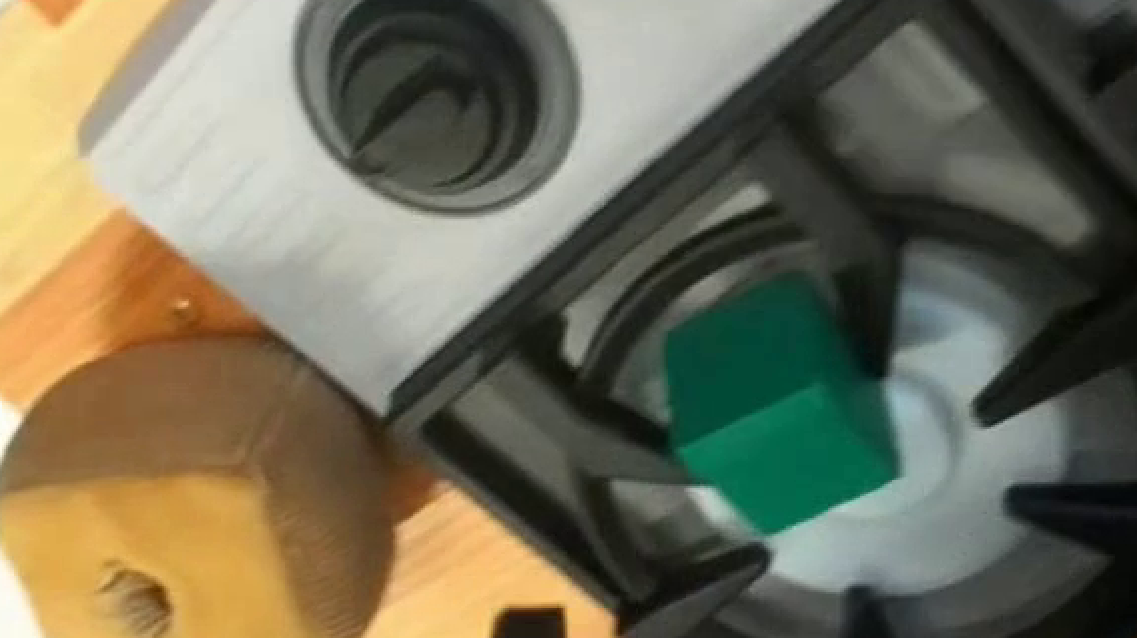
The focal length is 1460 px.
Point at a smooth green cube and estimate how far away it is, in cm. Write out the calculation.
Location: (780, 419)
Endpoints: (726, 301), (821, 514)
Apparent span = sqrt((821 - 726)^2 + (514 - 301)^2) = 233 px
Real span ≈ 4.1 cm
Depth = focal length * real span / apparent span = 1460 * 4.1 / 233 = 25.7 cm
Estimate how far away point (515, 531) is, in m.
0.296
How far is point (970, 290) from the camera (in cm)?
25.5
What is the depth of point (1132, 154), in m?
0.234
